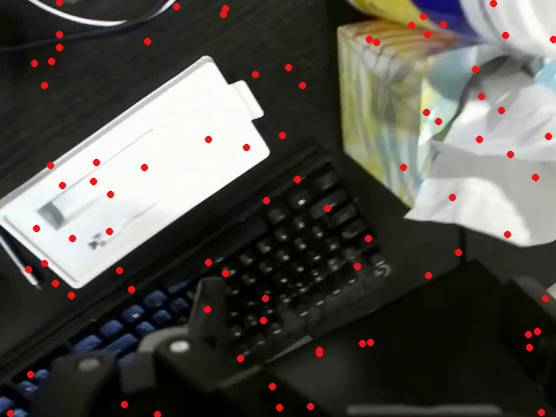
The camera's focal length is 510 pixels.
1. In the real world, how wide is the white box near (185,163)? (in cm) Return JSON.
{"answer_cm": 9.8}
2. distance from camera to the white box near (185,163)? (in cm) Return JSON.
{"answer_cm": 43.1}
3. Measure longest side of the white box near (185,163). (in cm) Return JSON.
{"answer_cm": 21.6}
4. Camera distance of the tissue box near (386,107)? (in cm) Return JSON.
{"answer_cm": 37.0}
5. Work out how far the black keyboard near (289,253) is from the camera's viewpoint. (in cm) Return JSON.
{"answer_cm": 47.0}
